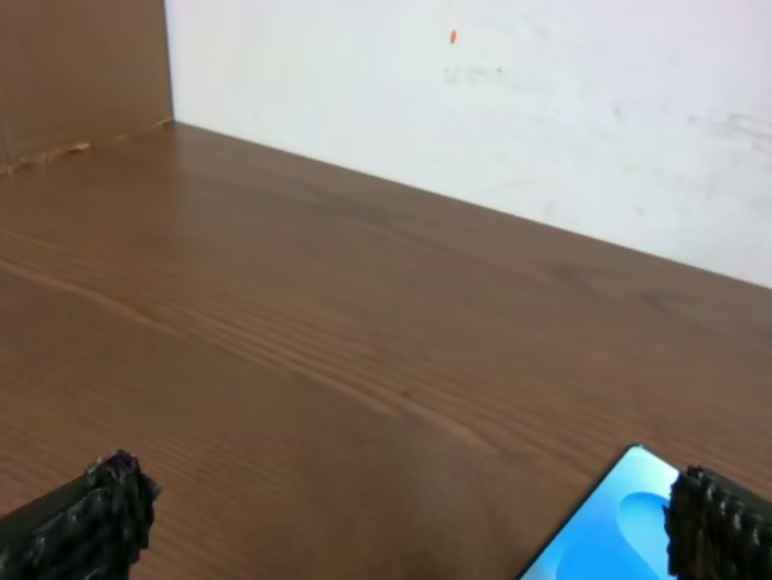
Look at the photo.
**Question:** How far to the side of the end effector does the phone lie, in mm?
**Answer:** 90 to the right

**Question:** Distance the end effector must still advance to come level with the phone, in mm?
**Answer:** 110

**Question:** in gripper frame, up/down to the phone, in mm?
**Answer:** 157 down

